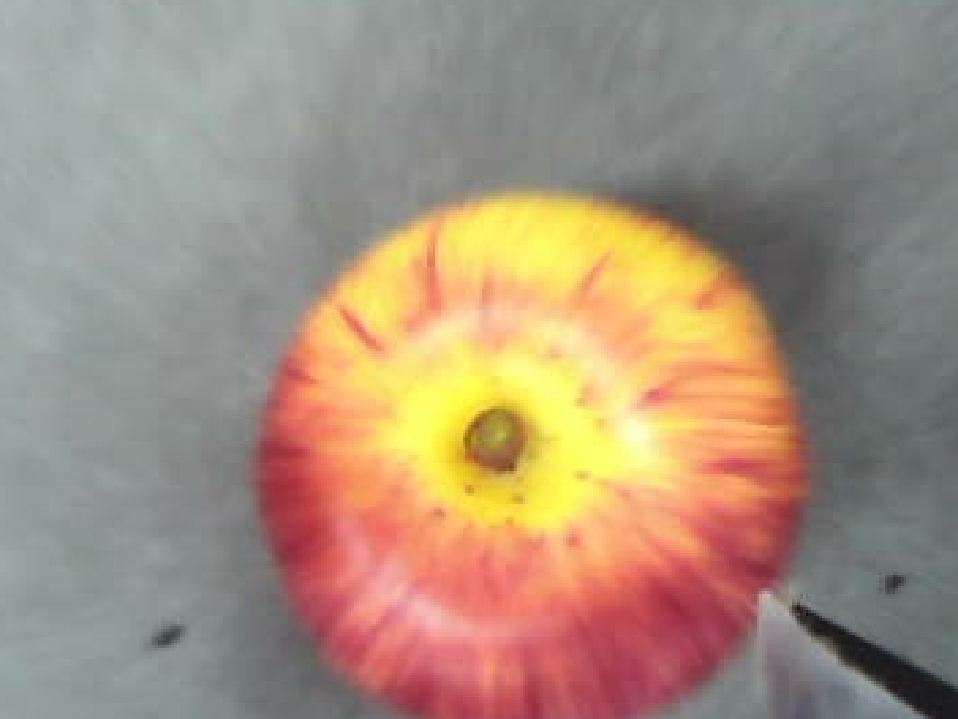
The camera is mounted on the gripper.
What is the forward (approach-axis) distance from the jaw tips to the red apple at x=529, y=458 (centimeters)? 1.6 cm.
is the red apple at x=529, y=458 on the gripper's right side Yes.
